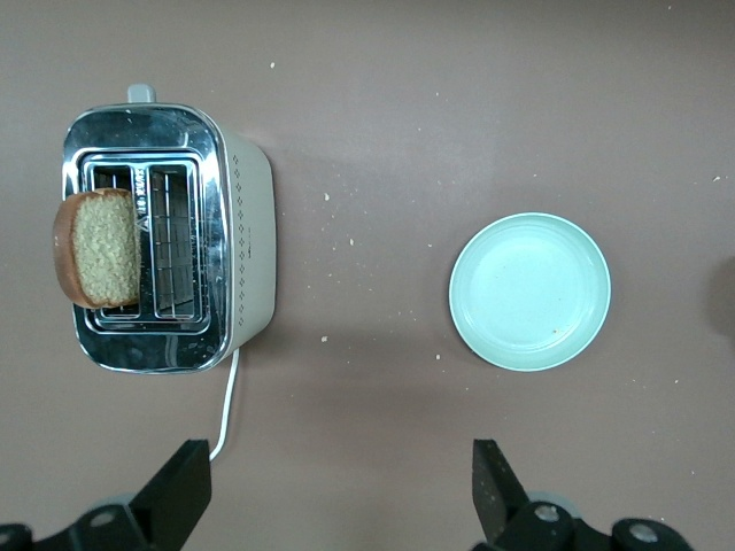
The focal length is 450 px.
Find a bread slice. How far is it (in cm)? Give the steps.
Position in the image: (95, 235)
Opposite edges: (97, 189), (97, 308)
Size in the image = 308 - 189 = 119 px
Real size ~ 10.2 cm
Depth = focal length * real size / size in the image = 450 * 10.2 / 119 = 38.6 cm
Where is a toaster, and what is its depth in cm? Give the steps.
Position in the image: (198, 180)
Opposite edges: (161, 104), (182, 371)
Size in the image = sqrt((182 - 161)**2 + (371 - 104)**2) = 268 px
Real size ~ 24.1 cm
Depth = focal length * real size / size in the image = 450 * 24.1 / 268 = 40.5 cm
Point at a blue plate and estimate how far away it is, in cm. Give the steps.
Position in the image: (530, 286)
Opposite edges: (449, 291), (610, 291)
Size in the image = 610 - 449 = 161 px
Real size ~ 19.9 cm
Depth = focal length * real size / size in the image = 450 * 19.9 / 161 = 55.6 cm
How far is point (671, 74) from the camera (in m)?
0.532
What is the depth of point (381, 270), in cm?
57.5
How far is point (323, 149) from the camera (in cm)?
56.1
